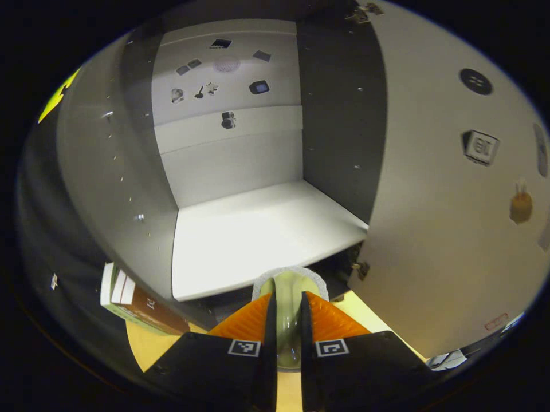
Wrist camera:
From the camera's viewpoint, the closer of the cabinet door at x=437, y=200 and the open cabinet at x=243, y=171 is the cabinet door.
